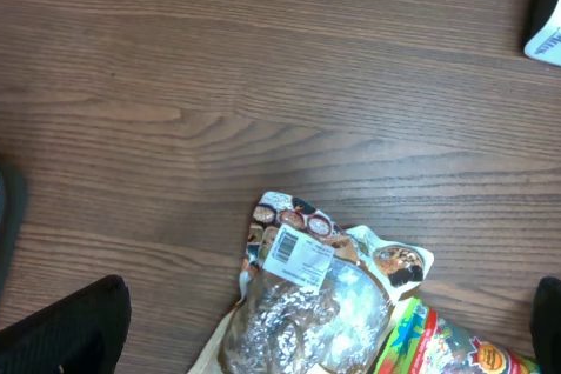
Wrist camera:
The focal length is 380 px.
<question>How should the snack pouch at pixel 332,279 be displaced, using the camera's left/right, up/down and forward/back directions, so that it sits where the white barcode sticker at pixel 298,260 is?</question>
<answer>2.7 centimeters to the left, 1.4 centimeters up, 0.2 centimeters forward</answer>
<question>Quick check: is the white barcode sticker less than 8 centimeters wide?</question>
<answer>yes</answer>
